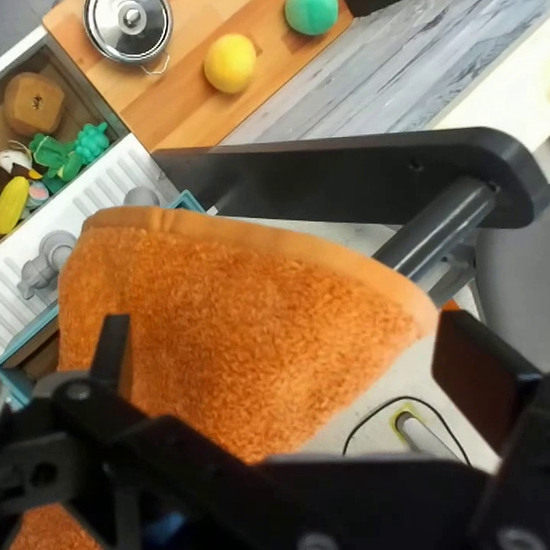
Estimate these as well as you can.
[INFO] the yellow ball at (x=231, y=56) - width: 0.059 metres.
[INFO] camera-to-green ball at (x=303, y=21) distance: 0.688 metres.
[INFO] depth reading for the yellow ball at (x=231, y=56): 0.653 metres.
